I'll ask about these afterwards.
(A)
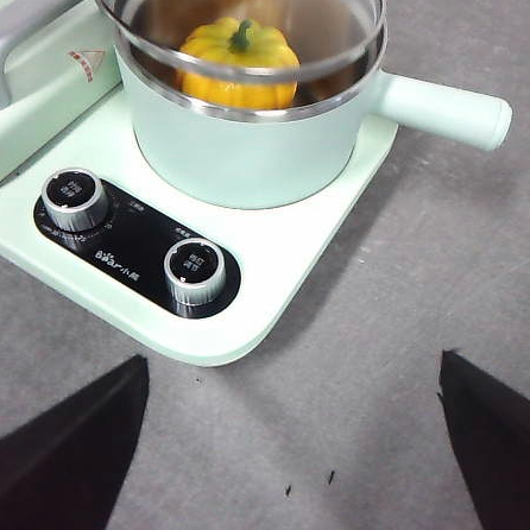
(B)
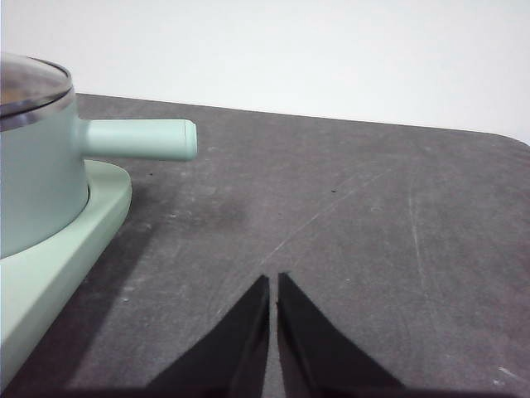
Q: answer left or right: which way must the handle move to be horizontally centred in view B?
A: right
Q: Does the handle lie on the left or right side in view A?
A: right
